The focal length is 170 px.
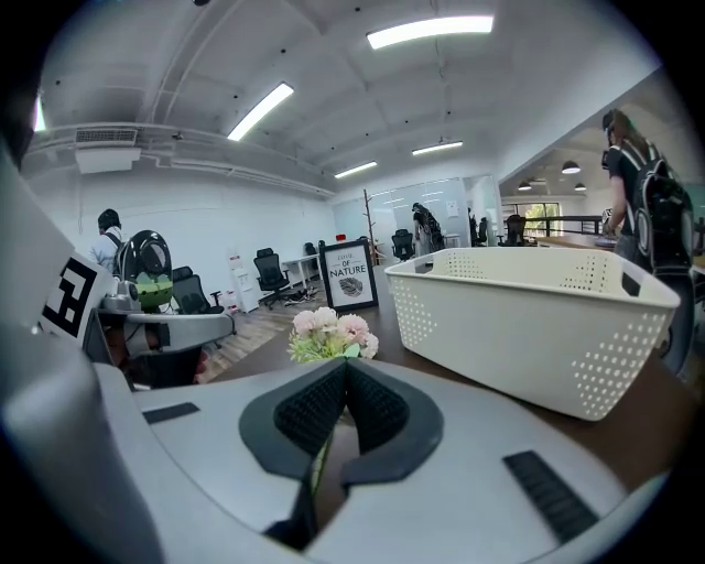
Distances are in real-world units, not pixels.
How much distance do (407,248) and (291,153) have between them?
3.93 metres

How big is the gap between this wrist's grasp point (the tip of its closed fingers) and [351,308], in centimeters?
39.3

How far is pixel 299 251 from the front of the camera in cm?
457.7

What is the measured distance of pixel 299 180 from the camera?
168.03 inches

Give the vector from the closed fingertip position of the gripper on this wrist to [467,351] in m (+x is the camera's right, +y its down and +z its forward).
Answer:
(0.151, 0.038, 0.061)

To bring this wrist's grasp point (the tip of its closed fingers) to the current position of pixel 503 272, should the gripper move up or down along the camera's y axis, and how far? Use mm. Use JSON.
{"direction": "up", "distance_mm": 63}

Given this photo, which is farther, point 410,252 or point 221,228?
point 410,252

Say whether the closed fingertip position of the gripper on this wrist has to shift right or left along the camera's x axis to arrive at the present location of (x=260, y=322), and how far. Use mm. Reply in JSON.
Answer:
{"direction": "left", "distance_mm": 1438}

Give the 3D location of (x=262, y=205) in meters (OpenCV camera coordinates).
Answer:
(-2.117, -1.760, 3.638)

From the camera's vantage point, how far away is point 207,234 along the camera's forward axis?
8.391ft

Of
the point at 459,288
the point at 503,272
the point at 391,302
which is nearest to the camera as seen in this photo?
the point at 459,288

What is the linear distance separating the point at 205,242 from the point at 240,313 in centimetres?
156.6

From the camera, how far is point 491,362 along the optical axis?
14.2cm

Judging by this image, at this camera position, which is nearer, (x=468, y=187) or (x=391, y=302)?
(x=391, y=302)

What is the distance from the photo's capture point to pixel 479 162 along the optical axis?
333.8cm

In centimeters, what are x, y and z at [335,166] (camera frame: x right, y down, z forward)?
(-44.6, -361.5, 486.7)

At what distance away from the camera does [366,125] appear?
313.2 centimetres

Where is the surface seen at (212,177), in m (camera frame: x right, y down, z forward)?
(-2.826, -2.050, 2.547)

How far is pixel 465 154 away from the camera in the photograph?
3.46 metres

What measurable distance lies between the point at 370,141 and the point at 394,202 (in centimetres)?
189.6

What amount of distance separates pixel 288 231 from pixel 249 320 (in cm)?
258.4

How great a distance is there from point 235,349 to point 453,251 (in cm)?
232.3

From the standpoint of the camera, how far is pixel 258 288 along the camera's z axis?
3.40m

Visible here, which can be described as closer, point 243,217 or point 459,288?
point 459,288

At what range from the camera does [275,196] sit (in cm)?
398.0

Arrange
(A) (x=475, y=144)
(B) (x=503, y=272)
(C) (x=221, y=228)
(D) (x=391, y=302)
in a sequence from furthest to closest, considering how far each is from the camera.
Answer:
(A) (x=475, y=144) > (C) (x=221, y=228) > (D) (x=391, y=302) > (B) (x=503, y=272)

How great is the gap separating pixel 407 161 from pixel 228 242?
525.4 centimetres
